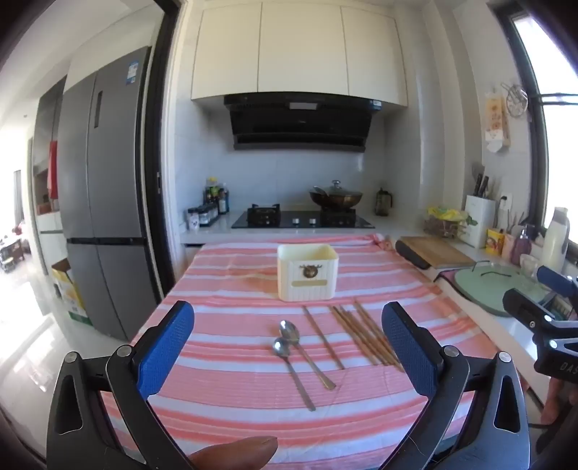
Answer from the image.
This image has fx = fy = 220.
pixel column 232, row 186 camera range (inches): 59.7
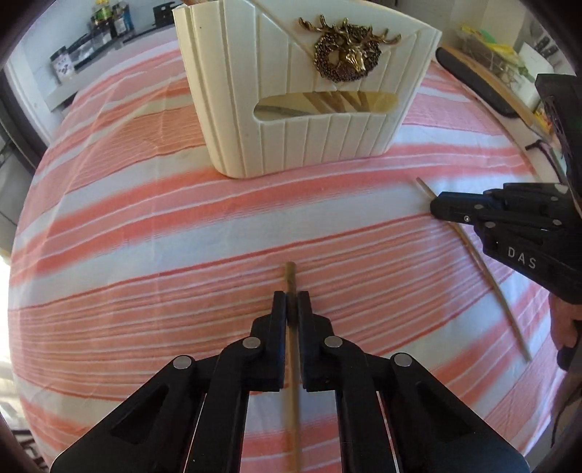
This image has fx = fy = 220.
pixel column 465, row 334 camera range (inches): 4.5
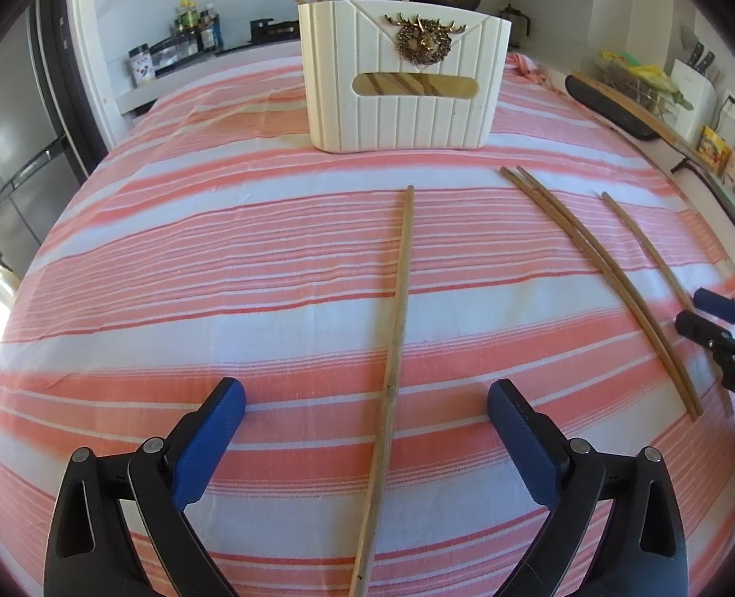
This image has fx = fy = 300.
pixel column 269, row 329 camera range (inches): 5.0
